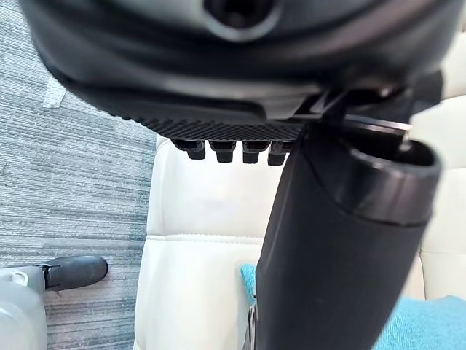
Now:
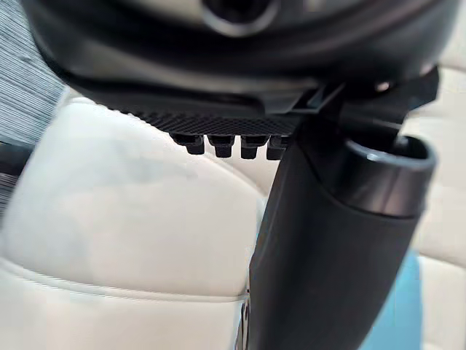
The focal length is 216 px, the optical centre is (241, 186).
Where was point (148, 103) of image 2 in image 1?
on the gripper
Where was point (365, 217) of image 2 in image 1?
on the gripper
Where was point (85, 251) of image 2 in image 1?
hidden
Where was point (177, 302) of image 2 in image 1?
hidden
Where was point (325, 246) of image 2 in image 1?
on the gripper
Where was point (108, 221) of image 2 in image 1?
hidden
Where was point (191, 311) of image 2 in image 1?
hidden
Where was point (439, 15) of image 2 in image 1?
on the gripper
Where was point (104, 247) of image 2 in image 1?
hidden
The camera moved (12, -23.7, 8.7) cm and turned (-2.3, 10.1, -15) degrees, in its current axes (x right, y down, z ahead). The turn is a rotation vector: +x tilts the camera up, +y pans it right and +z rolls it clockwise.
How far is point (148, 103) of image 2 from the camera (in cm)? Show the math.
Match in image 1: it moves with the camera, so can't triangulate
Depth ≈ 5.4 cm
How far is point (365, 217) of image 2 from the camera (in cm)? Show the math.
Match in image 1: it moves with the camera, so can't triangulate
Depth ≈ 4.6 cm
